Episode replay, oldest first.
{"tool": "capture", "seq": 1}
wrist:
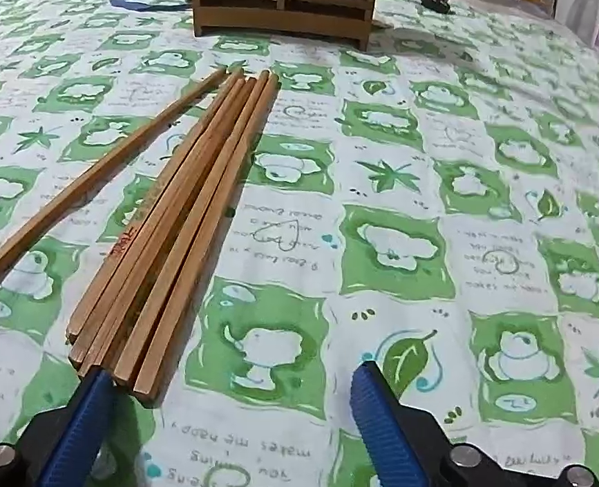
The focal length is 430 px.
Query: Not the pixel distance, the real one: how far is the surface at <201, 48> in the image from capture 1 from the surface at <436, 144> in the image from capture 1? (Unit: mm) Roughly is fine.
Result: 181 millimetres.
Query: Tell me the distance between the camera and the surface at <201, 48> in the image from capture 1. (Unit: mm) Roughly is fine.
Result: 284 millimetres.
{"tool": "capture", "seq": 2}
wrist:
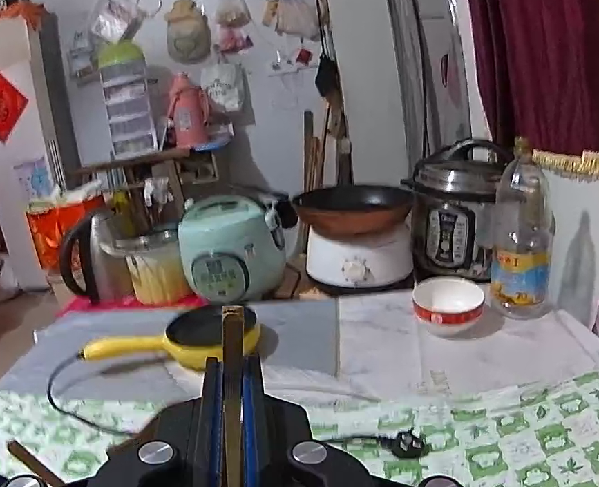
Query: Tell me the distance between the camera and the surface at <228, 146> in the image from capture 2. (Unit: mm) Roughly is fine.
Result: 2289 millimetres.
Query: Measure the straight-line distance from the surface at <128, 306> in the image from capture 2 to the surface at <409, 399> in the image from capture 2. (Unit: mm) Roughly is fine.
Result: 691 millimetres.
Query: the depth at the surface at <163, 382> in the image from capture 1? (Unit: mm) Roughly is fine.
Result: 117 millimetres.
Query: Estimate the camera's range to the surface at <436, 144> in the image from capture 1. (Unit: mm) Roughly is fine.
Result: 221 millimetres.
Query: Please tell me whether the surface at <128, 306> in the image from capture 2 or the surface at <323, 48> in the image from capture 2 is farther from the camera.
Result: The surface at <323, 48> in the image from capture 2.
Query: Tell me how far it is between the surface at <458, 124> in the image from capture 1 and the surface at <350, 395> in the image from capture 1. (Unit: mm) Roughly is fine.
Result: 188 millimetres.
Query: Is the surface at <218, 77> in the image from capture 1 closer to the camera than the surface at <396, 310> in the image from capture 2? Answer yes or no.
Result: Yes.
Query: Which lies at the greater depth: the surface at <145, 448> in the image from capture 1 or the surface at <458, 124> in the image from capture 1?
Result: The surface at <458, 124> in the image from capture 1.
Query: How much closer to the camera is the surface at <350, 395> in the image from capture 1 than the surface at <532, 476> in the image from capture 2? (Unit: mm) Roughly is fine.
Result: 225 millimetres.
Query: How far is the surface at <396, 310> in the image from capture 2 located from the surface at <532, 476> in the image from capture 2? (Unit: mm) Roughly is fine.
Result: 419 millimetres.
